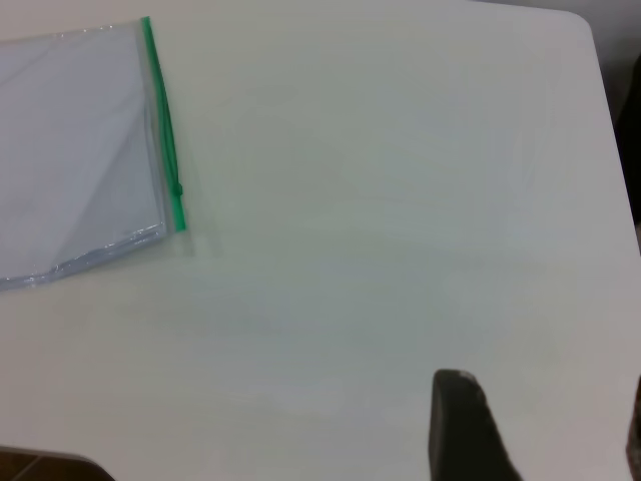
Need to know how much deeper pixel 230,69 is than pixel 80,458. I need it in centimetres.

20.2

Give me the depth of pixel 154,130. I need it in centimetres.

60.9

Give me the depth of pixel 250,348. I need it in centimetres.

49.9

How far is pixel 184,289 from where the picture was taken? I need it in centimetres.

52.3

Is the distance from the camera to pixel 585,89 smaller than the distance from the camera to pixel 391,299?

no

I'd like to know the distance between pixel 585,89 and pixel 250,348. I need it in centimetres.

45.1

